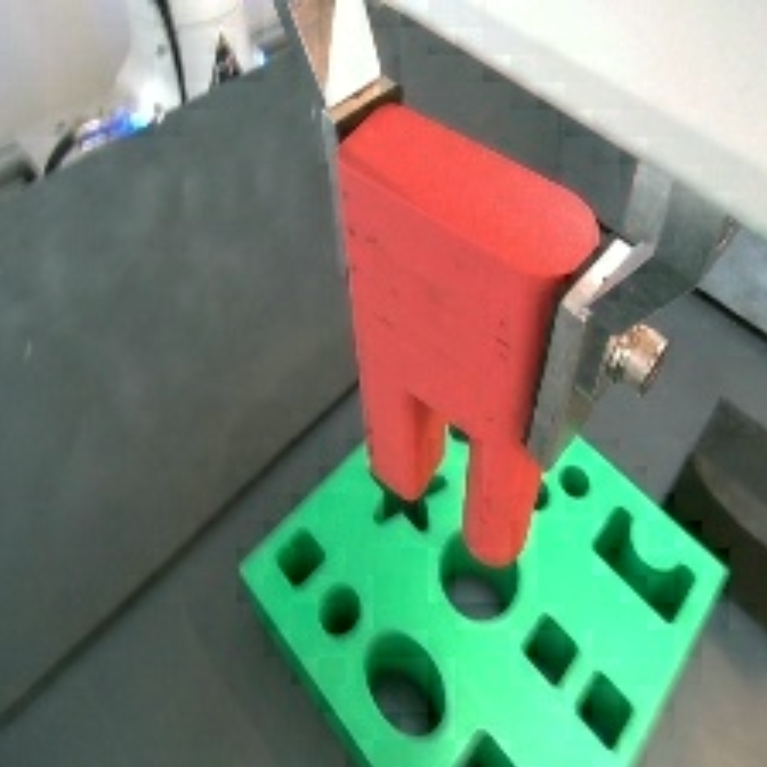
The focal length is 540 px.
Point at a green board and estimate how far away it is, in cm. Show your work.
Location: (501, 717)
Opposite edges: (365, 761), (636, 490)
Size in the image = sqrt((636 - 365)^2 + (761 - 490)^2) = 383 px
Actual size ≈ 23.0 cm
Depth = focal length * actual size / size in the image = 540 * 23.0 / 383 = 32.4 cm
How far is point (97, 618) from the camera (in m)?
0.366
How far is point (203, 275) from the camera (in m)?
0.390
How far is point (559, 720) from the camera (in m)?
0.305
